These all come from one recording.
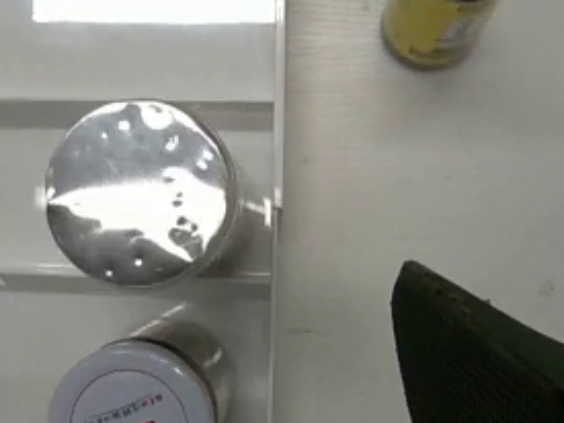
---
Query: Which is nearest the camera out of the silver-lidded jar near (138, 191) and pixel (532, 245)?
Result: the silver-lidded jar near (138, 191)
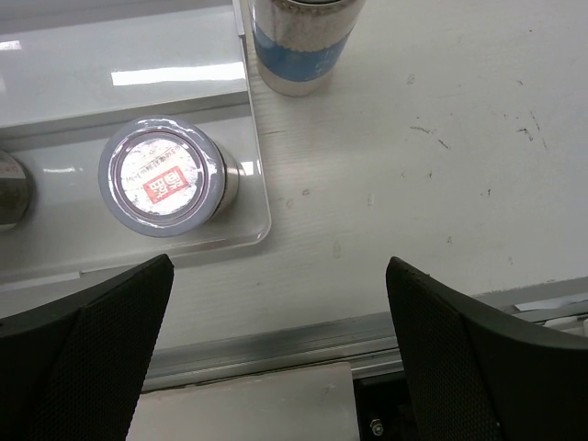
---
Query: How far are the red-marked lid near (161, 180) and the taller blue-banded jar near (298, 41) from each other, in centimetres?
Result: 9.5 cm
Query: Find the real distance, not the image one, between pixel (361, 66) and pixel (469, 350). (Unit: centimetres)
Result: 24.6 cm
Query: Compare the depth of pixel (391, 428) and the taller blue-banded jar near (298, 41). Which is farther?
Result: pixel (391, 428)
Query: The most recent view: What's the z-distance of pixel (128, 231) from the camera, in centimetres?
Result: 27.4 cm
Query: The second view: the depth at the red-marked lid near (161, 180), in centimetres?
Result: 17.8 cm
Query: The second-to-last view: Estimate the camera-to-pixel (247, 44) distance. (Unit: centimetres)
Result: 39.0 cm
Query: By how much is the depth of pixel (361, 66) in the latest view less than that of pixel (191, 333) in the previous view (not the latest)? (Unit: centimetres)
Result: 8.3 cm
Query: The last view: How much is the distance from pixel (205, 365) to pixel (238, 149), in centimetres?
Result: 17.7 cm
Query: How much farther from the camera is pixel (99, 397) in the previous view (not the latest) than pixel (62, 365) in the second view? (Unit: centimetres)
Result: 21.2 cm
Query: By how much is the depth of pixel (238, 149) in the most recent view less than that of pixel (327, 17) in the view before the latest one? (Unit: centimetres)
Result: 12.2 cm
